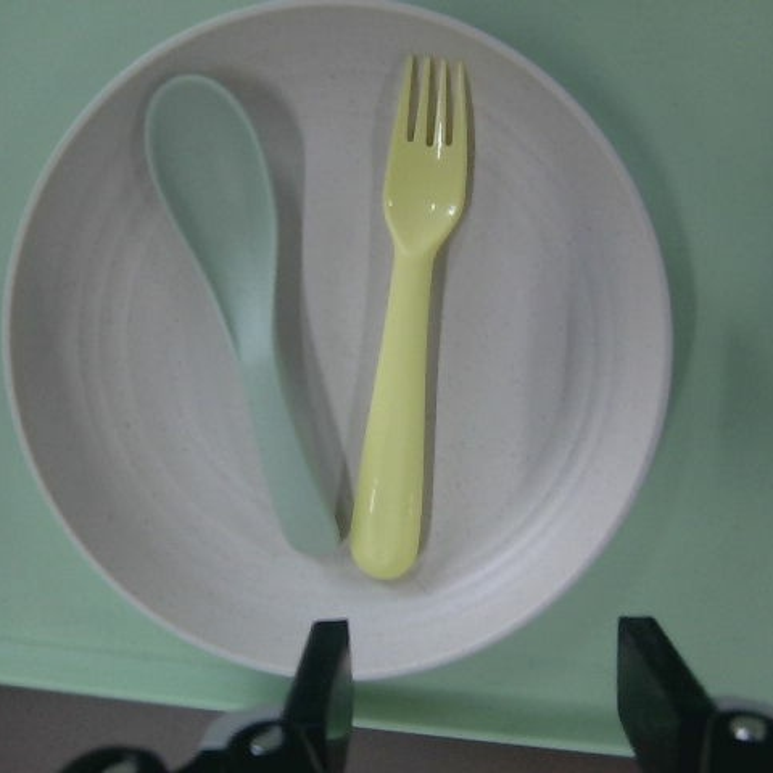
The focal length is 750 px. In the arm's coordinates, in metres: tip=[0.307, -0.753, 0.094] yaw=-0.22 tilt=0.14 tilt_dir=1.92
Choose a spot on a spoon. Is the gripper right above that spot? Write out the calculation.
Spoon: at (206, 161)
Spot straight below the gripper: (485, 572)
Error right in the picture ≈ -0.082 m
Error up in the picture ≈ 0.130 m
Picture right, in the arm's axes = (cos(yaw), sin(yaw)) = (cos(-0.22), sin(-0.22)) = (0.976, -0.218)
Picture up, in the arm's axes = (-sin(yaw), cos(yaw)) = (0.218, 0.976)
Move = error right · picture right + error up · picture up = -0.082 · (0.976, -0.218) + 0.130 · (0.218, 0.976) = (-0.052, 0.145) m
New position = tip + move = (0.307, -0.753) + (-0.052, 0.145) = (0.255, -0.608) m
Distance to move = √((-0.052)² + 0.145²) = 0.154 m
Lined up (within 0.02 m)? 0.154 ≥ 0.02, so no
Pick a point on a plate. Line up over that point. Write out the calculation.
Plate: at (549, 338)
Spot straight below the gripper: (485, 572)
Error right in the picture ≈ 0.022 m
Error up in the picture ≈ 0.074 m
Picture right, in the arm's axes = (cos(yaw), sin(yaw)) = (cos(-0.22), sin(-0.22)) = (0.976, -0.218)
Picture up, in the arm's axes = (-sin(yaw), cos(yaw)) = (0.218, 0.976)
Move = error right · picture right + error up · picture up = 0.022 · (0.976, -0.218) + 0.074 · (0.218, 0.976) = (0.038, 0.067) m
New position = tip + move = (0.307, -0.753) + (0.038, 0.067) = (0.345, -0.686) m
Distance to move = √(0.038² + 0.067²) = 0.077 m
Lined up before moving (within 0.02 m)? 0.077 ≥ 0.02, so no
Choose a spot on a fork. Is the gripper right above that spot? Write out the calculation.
Fork: at (425, 177)
Spot straight below the gripper: (485, 572)
Error right in the picture ≈ -0.015 m
Error up in the picture ≈ 0.124 m
Picture right, in the arm's axes = (cos(yaw), sin(yaw)) = (cos(-0.22), sin(-0.22)) = (0.976, -0.218)
Picture up, in the arm's axes = (-sin(yaw), cos(yaw)) = (0.218, 0.976)
Move = error right · picture right + error up · picture up = -0.015 · (0.976, -0.218) + 0.124 · (0.218, 0.976) = (0.012, 0.124) m
New position = tip + move = (0.307, -0.753) + (0.012, 0.124) = (0.319, -0.629) m
Distance to move = √(0.012² + 0.124²) = 0.125 m
Lined up (within 0.02 m)? 0.125 ≥ 0.02, so no
